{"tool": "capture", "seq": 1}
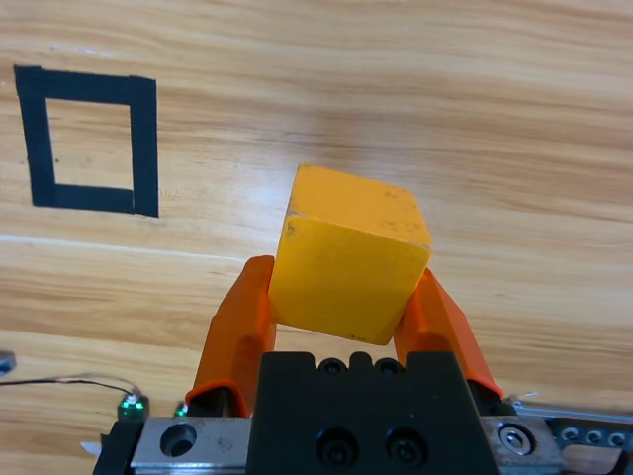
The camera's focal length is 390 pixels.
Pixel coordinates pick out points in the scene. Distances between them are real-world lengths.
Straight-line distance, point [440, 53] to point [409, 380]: 25.5 centimeters.
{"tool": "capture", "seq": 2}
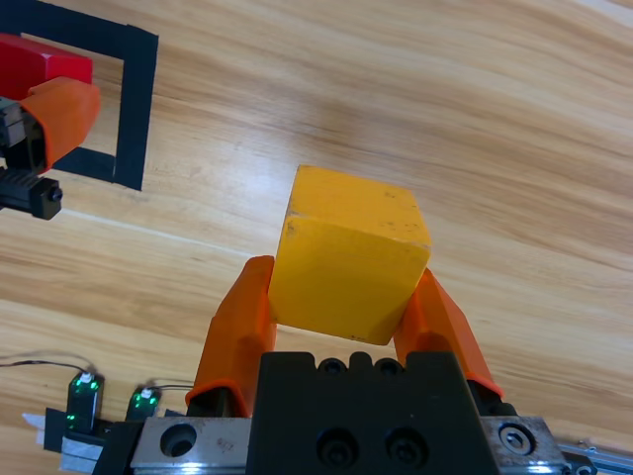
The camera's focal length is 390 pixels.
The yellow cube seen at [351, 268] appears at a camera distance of 11.4 centimeters.
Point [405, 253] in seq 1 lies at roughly 11.1 centimeters from the camera.
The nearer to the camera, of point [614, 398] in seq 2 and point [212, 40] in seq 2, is point [212, 40] in seq 2.
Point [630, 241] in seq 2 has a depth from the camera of 29.1 centimeters.
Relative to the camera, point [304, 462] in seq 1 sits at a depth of 6.1 centimeters.
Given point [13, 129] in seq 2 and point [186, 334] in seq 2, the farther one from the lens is point [186, 334] in seq 2.
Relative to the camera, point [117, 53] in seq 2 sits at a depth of 24.0 centimeters.
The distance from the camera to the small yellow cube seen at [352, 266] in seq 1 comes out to 11.4 centimeters.
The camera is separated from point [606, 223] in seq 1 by 30.0 centimeters.
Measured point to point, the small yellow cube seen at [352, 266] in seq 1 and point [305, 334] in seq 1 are 23.6 centimeters apart.
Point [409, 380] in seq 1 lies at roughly 7.6 centimeters from the camera.
